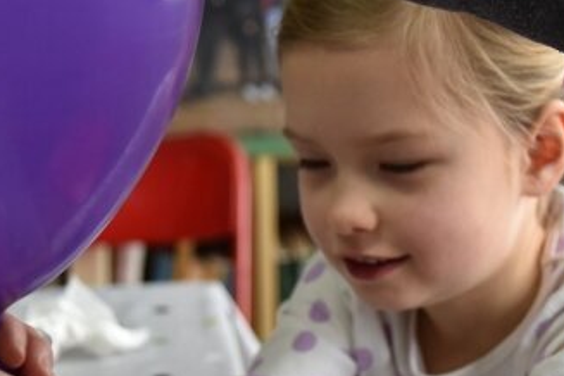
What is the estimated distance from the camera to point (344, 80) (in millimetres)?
958

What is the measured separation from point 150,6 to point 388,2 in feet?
1.31

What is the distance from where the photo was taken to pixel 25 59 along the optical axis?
549 millimetres

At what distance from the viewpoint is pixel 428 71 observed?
3.16 feet

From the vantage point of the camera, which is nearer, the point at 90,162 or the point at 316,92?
the point at 90,162

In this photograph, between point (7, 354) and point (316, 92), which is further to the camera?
point (316, 92)

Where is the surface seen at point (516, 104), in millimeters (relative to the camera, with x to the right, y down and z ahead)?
(174, -62, 1010)

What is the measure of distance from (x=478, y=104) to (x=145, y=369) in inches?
15.6

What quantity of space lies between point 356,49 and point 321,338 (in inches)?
8.8

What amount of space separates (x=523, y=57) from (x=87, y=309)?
1.59ft

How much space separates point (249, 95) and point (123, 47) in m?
1.79

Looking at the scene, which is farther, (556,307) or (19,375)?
(556,307)

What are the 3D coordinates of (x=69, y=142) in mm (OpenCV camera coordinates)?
(-90, -19, 580)

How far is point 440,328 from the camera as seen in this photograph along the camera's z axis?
1.07 metres

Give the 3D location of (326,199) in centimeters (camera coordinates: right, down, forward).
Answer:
(3, 1, 98)

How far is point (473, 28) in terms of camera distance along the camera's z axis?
39.1 inches

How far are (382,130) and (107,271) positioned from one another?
120 cm

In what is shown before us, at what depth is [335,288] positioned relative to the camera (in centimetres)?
106

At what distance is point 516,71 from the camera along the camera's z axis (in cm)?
101

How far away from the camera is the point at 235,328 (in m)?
1.31

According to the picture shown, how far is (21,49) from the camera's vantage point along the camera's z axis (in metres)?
0.55
